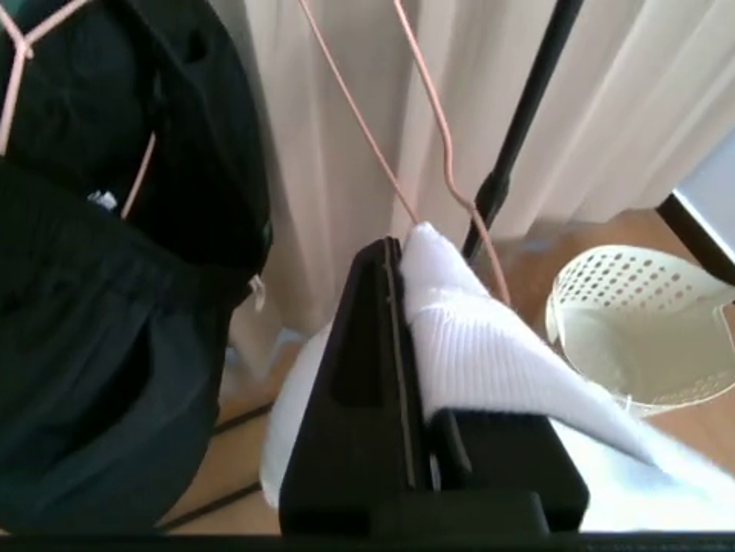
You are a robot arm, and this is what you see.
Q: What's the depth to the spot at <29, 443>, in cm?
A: approximately 28.1cm
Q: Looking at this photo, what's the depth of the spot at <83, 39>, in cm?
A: approximately 33.7cm
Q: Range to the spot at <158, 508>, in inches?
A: approximately 21.3in
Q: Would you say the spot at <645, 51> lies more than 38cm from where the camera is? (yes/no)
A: yes
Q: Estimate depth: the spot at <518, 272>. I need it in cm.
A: approximately 152.0cm
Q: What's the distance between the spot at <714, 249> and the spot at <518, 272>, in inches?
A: approximately 22.6in
